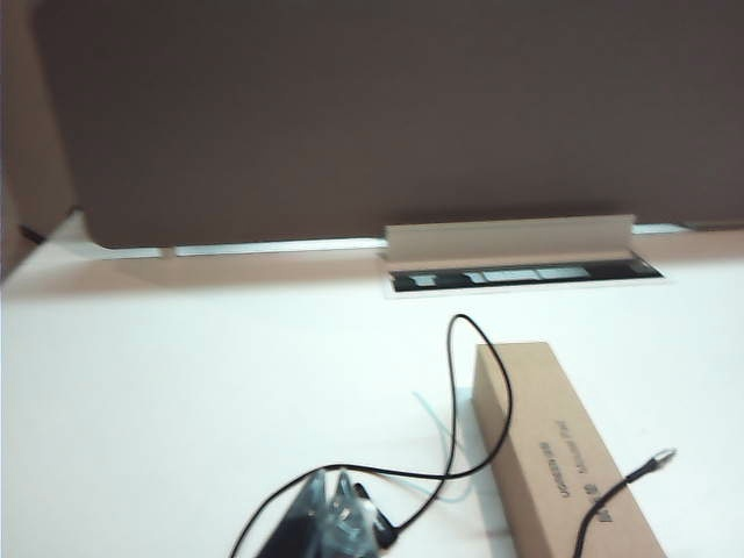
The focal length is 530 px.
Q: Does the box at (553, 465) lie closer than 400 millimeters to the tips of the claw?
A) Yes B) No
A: A) Yes
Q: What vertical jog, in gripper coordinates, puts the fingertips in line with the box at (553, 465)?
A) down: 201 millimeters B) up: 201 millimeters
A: A) down: 201 millimeters
